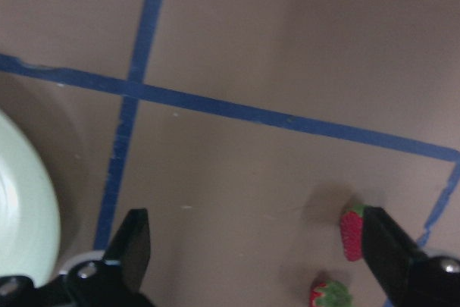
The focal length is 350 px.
**Question:** Sideways, where's the strawberry at pixel x=352, y=220 compared to the fingertips (centimeters)? Round it. Tell me briefly.
**Answer:** Looks like 7cm to the right.

**Question:** Determine if the end effector, advanced 4cm along its pointing direction, would still be short of the strawberry at pixel x=352, y=220. Answer yes or no.
**Answer:** yes

**Question:** Horizontal alignment with the plate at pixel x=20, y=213 requires moving which way, left or right? Tell me briefly.
**Answer:** Should be left.

